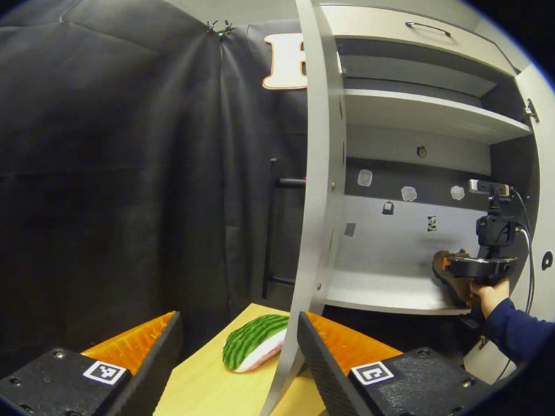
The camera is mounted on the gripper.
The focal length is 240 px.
point (398, 128) z-depth (millimetres) = 493
camera-nearest of point (278, 305) and point (78, 316) = point (78, 316)
depth at point (395, 290) (millimetres) = 442
point (94, 175) vs point (238, 171) farther = point (238, 171)
